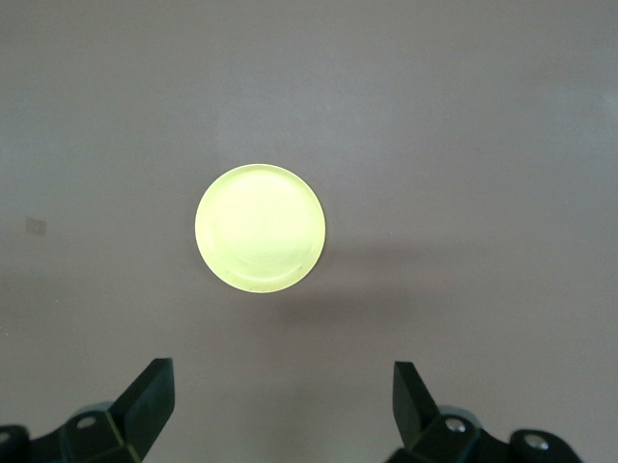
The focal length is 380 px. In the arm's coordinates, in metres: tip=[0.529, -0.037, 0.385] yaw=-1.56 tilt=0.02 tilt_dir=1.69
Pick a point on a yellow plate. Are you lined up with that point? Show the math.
Yellow plate: at (261, 226)
Spot straight below the gripper: (306, 243)
Offset right in the picture ≈ -0.066 m
Offset up in the picture ≈ 0.026 m
Picture right, in the arm's axes = (cos(yaw), sin(yaw)) = (cos(-1.56), sin(-1.56)) = (0.011, -1.000)
Picture up, in the arm's axes = (-sin(yaw), cos(yaw)) = (1.000, 0.011)
Move = offset right × picture right + offset up × picture up = -0.066 × (0.011, -1.000) + 0.026 × (1.000, 0.011) = (0.025, 0.066) m
Goal = tip + move = (0.529, -0.037) + (0.025, 0.066) = (0.554, 0.029) m
Length of the move = √(0.025² + 0.066²) = 0.071 m
Lined up (within 0.02 m)? 0.071 ≥ 0.02, so no
